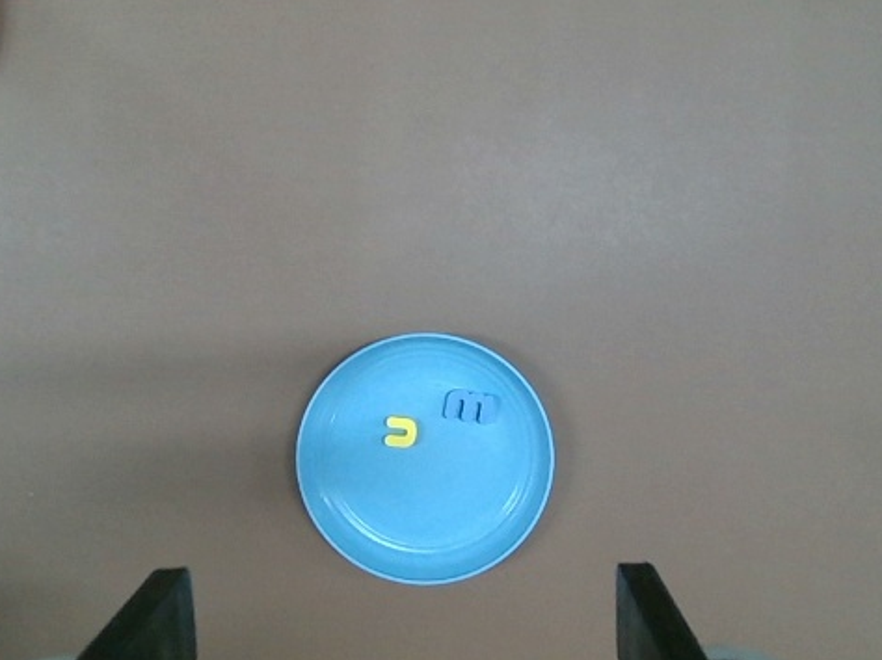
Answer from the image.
| the blue plate located at 423,441 forward distance from tips along the gripper's axis | 16 in |
